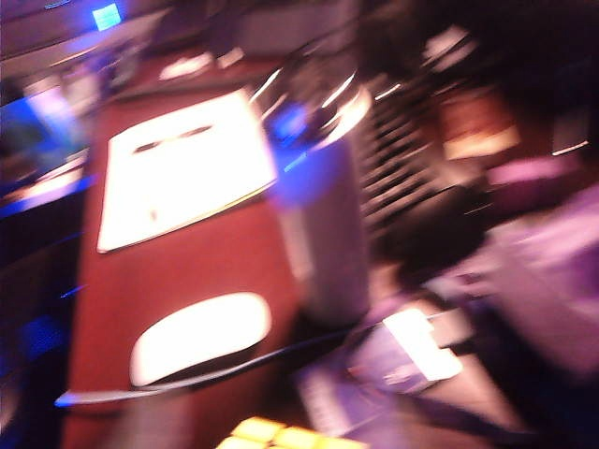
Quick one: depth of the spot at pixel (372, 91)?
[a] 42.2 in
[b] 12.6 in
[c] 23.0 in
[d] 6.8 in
c
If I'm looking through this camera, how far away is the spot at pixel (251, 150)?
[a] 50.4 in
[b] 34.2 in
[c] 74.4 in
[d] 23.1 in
d
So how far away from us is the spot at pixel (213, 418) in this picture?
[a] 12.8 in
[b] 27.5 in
a
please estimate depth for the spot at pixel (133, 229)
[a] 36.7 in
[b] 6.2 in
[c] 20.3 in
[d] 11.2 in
c
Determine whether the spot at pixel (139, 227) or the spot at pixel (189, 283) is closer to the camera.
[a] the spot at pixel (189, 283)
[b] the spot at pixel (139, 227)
a
